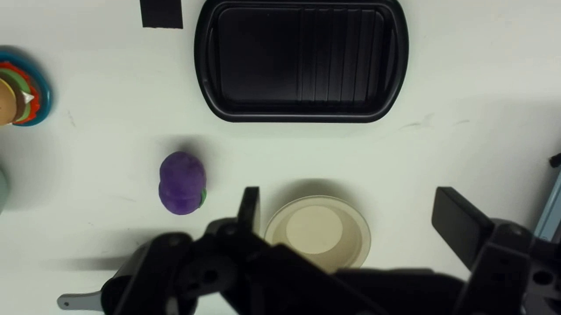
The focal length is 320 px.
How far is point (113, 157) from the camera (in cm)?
46.2
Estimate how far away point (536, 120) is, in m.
0.449
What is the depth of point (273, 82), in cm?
42.2
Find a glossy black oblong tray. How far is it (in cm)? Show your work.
Location: (300, 60)
Endpoints: (195, 61), (406, 61)
Apparent span = 406 - 195 = 211 px
Actual span ≈ 25.6 cm
Depth = focal length * actual span / apparent span = 320 * 25.6 / 211 = 38.8 cm
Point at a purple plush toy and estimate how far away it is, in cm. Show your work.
Location: (182, 188)
Endpoints: (182, 152), (182, 214)
Apparent span = 214 - 152 = 62 px
Actual span ≈ 8.3 cm
Depth = focal length * actual span / apparent span = 320 * 8.3 / 62 = 42.8 cm
